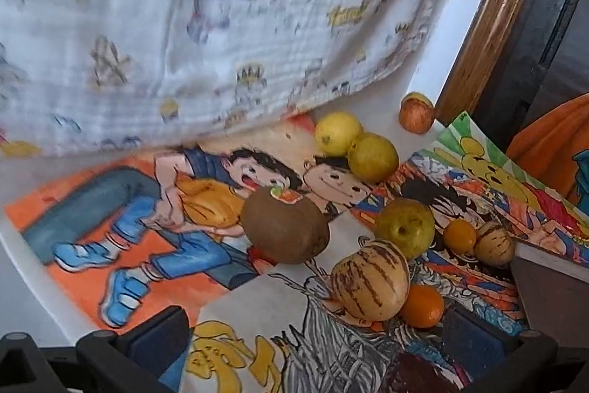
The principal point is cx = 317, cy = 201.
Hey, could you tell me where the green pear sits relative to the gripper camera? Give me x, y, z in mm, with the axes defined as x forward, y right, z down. 308, 71, 11
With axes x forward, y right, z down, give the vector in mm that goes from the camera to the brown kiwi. 259, -20, 12
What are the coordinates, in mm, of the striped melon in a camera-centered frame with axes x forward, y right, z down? 240, 33, 41
